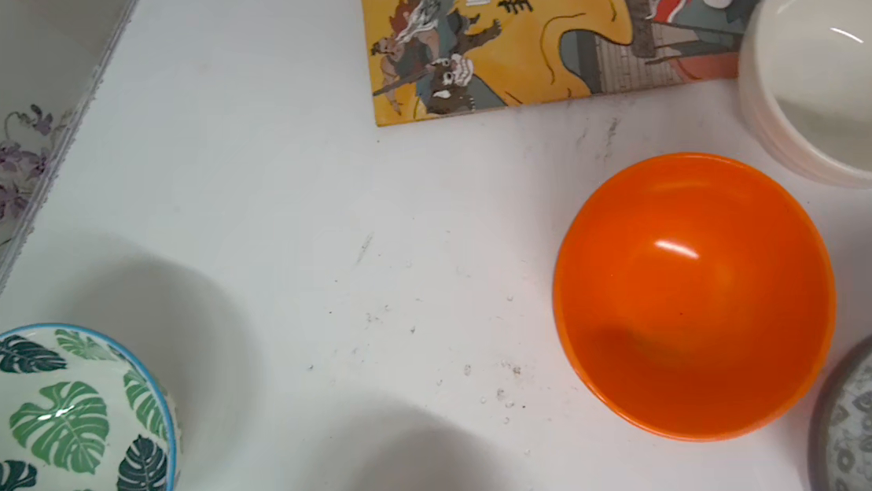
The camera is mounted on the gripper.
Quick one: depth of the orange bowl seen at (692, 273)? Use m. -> 0.27m or so.
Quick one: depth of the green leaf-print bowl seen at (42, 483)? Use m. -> 0.28m or so.
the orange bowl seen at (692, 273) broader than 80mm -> yes
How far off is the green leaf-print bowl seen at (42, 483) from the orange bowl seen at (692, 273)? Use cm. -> They're about 35cm apart.
